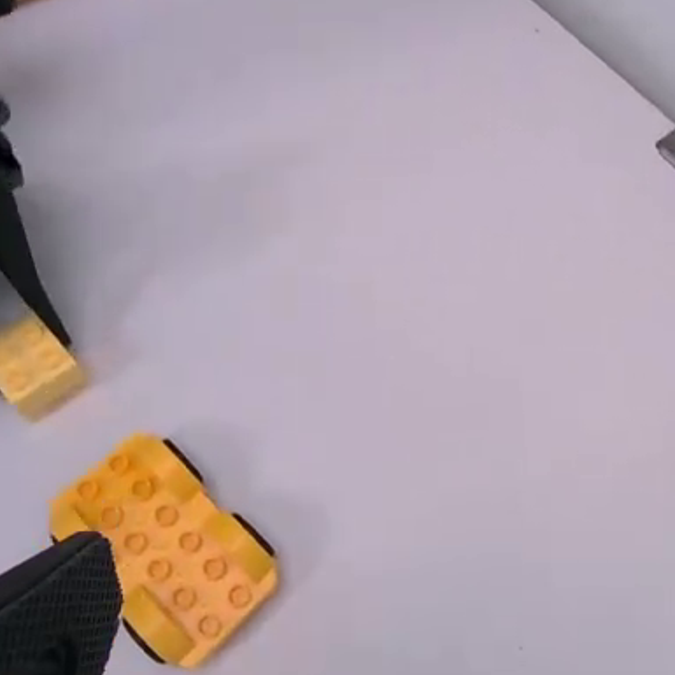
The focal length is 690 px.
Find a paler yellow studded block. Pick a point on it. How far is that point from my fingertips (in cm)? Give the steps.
Where the fingertips would meet: pixel (445, 567), depth ~ 9.5 cm
Paler yellow studded block: pixel (195, 565), depth ~ 28.5 cm
Ahead = object depth - fingertip depth = 28.5 - 9.5 = 19.0 cm
Right of the fingertips ~ -10.3 cm
Down from the fingertips ~ 7.0 cm
Distance = sqrt(ahead**2 + right**2 + down**2) = sqrt(19.0**2 + (-10.3)**2 + 7.0**2) = 22.7 cm
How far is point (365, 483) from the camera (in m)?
0.334
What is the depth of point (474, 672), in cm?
30.3
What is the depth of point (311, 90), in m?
0.443
